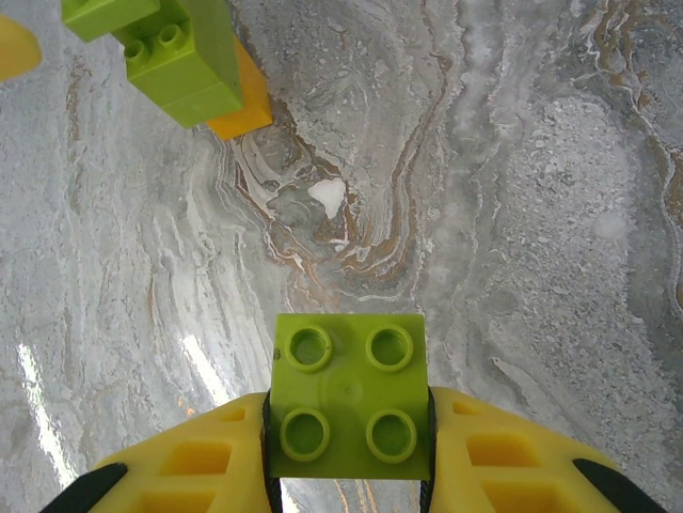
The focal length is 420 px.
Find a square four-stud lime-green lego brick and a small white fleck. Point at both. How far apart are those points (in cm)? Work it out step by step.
Square four-stud lime-green lego brick: at (348, 401), depth ≈ 8.2 cm
Small white fleck: at (326, 196), depth ≈ 21.3 cm
Difference in the image plane ≈ 6.0 cm
Depth difference = 21.3 − 8.2 = 13.1 cm
Total distance = √(difference in the image plane² + depth difference²) = √(6.0² + 13.1²) = 14.4 cm
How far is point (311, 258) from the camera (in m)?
0.207
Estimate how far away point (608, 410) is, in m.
0.158
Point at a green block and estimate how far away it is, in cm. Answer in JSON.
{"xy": [188, 60], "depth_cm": 16.1}
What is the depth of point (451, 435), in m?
0.070
